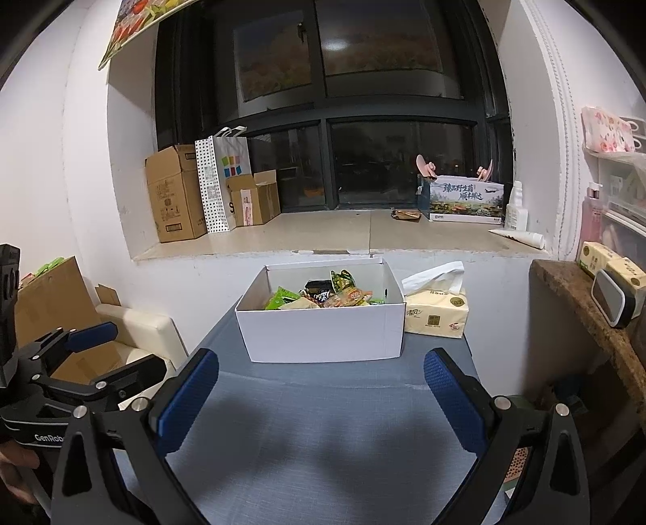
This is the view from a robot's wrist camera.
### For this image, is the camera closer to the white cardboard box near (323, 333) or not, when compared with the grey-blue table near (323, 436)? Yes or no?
no

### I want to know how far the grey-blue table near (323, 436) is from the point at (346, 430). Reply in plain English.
The vector from the grey-blue table near (323, 436) to the point at (346, 430) has a length of 3.4 centimeters.

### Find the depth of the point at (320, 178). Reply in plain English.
The point at (320, 178) has a depth from the camera of 108.0 centimeters.

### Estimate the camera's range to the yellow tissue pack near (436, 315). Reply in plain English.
The depth of the yellow tissue pack near (436, 315) is 44.2 centimeters.

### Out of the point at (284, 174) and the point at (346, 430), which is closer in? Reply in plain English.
Out of the point at (284, 174) and the point at (346, 430), closest to the camera is the point at (346, 430).

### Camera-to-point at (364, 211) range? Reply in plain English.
The point at (364, 211) appears at a camera distance of 101.4 centimeters.

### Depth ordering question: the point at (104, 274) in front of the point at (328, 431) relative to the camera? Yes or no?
no

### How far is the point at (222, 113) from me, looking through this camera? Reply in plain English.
The point at (222, 113) has a depth from the camera of 106.9 centimeters.

